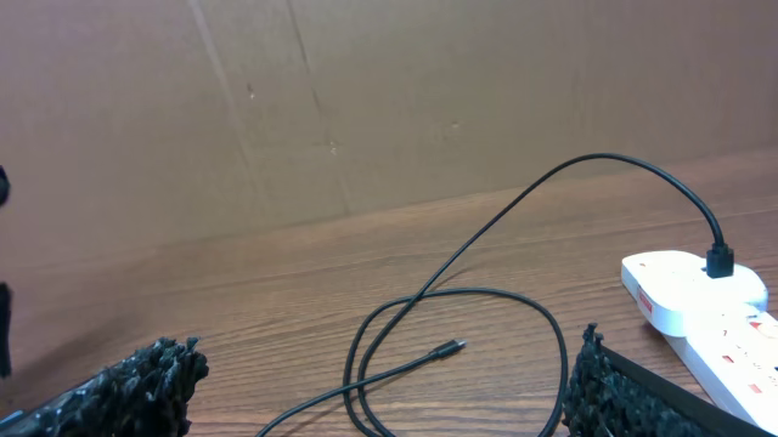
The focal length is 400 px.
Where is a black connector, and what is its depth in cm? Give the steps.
Location: (720, 266)
Endpoints: (720, 244), (720, 277)
Size in the image = 277 - 244 = 33 px
Physical size ≈ 2.3 cm
Distance = focal length * physical size / size in the image = 400 * 2.3 / 33 = 27.9 cm
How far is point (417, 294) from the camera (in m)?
0.418
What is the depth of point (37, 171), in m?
0.705
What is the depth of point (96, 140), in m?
0.665
